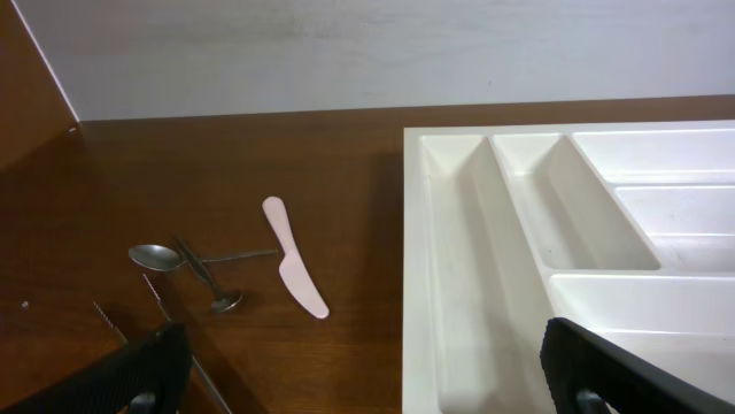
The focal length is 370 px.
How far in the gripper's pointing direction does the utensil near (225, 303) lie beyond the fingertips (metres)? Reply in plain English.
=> About 0.165 metres.
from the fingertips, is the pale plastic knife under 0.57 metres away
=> Yes.
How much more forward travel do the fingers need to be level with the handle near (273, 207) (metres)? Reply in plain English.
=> Around 0.291 metres forward.
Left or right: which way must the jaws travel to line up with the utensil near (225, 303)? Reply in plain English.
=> left
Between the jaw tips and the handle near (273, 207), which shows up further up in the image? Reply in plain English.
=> In the image, the handle near (273, 207) appears further up.
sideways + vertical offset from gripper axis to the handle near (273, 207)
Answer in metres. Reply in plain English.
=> The sideways and vertical offset from the gripper's axis to the handle near (273, 207) is 0.103 metres to the left and 0.105 metres down.
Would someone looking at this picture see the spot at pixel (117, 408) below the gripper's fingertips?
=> Yes.
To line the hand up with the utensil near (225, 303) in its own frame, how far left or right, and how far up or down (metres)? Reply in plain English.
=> Move 0.116 metres to the left and 0.129 metres down.
